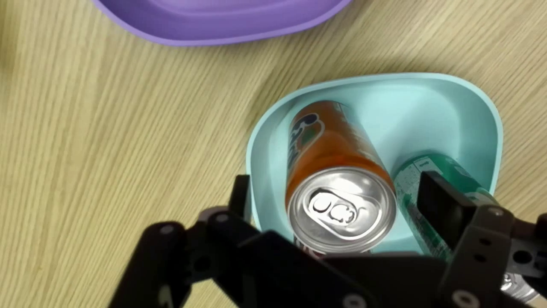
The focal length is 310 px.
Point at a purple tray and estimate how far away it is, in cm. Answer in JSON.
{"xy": [179, 22], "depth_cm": 20.8}
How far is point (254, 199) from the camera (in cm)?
24.7
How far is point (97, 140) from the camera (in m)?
0.262
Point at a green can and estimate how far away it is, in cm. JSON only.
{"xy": [433, 161], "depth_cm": 23.5}
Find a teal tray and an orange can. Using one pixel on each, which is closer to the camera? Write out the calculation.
Teal tray: pixel (424, 111), depth: about 23.8 cm
Orange can: pixel (340, 205), depth: about 15.4 cm
Depths: 15.4 < 23.8
Closer: orange can
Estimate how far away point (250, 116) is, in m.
0.248
